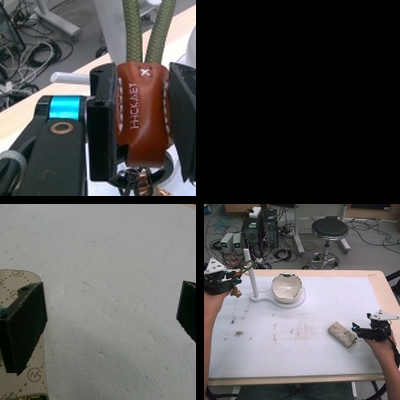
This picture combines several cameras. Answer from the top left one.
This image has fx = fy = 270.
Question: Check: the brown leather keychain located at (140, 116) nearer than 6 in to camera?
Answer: yes

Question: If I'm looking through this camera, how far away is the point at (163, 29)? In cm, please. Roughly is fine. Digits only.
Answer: 12

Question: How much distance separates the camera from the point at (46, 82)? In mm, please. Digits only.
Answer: 1387

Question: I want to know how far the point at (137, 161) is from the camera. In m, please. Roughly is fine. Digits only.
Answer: 0.10

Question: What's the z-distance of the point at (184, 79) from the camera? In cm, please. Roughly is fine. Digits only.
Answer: 9

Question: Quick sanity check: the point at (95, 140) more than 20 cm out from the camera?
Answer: no

